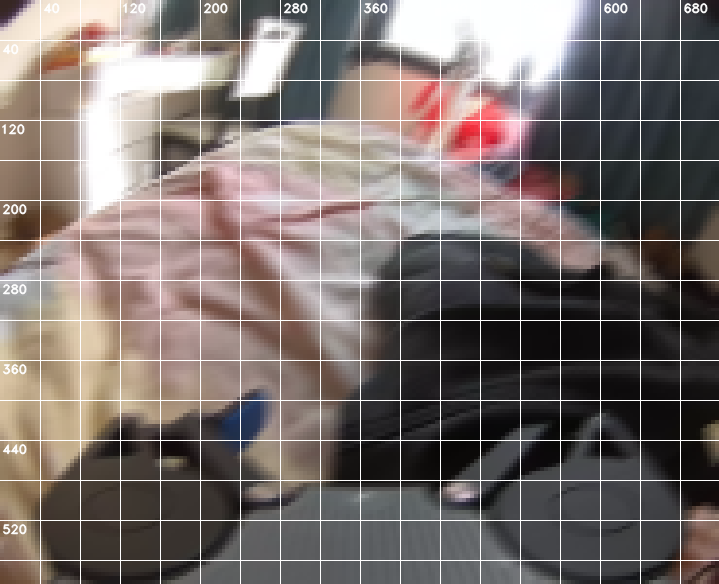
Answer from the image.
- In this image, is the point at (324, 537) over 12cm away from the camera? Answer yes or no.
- no
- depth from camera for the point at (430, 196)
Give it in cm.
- 54.1cm
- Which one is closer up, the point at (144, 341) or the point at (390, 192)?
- the point at (144, 341)
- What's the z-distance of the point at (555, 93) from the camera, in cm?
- 115.4cm
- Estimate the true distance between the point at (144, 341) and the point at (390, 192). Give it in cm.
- 42.1cm
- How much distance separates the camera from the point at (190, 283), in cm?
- 22.4cm
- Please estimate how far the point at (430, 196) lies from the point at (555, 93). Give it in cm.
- 133.2cm
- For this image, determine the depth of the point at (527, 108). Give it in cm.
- 142.5cm
